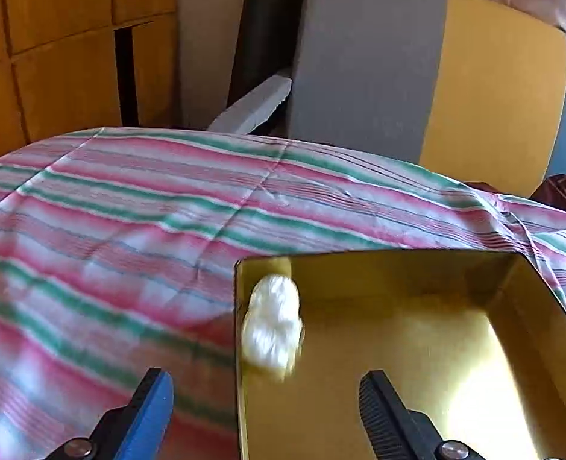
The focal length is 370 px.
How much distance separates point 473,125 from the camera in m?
0.871

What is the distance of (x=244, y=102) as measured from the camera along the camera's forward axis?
772mm

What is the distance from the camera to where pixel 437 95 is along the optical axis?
87.1 cm

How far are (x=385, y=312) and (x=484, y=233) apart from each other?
0.207 m

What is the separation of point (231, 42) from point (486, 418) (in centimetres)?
132.8

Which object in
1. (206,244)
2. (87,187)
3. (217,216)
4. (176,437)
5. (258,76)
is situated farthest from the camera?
(258,76)

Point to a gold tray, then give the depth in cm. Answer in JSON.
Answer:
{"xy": [563, 313], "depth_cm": 24.7}

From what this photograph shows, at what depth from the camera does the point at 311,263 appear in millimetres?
288

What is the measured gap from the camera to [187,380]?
0.791 feet

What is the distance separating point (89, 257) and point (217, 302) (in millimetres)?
147

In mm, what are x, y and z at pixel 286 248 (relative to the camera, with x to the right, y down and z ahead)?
(4, 18, 365)

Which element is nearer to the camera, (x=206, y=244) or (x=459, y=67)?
(x=206, y=244)

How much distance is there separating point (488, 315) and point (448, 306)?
44 mm

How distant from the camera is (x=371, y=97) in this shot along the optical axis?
925mm

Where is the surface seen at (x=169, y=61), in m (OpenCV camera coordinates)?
(-0.393, -0.617, 1.192)

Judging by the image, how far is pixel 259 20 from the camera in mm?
971

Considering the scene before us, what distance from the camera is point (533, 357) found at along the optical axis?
0.270 meters

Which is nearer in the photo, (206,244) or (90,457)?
(90,457)
